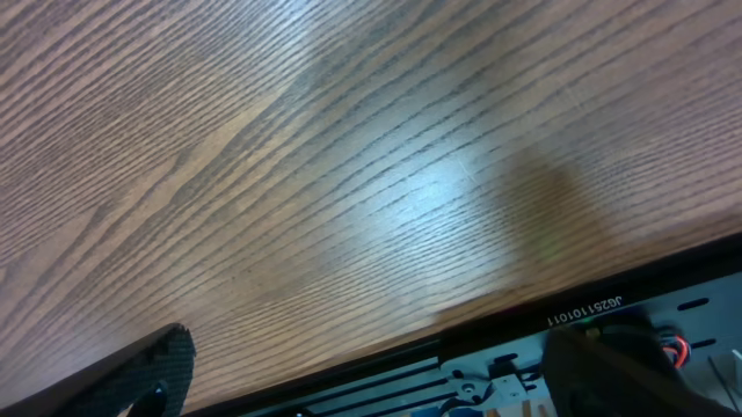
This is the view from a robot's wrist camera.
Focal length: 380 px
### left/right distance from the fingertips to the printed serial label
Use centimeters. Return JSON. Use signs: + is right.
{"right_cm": 13.8}

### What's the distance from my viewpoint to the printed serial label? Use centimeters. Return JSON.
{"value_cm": 22.9}

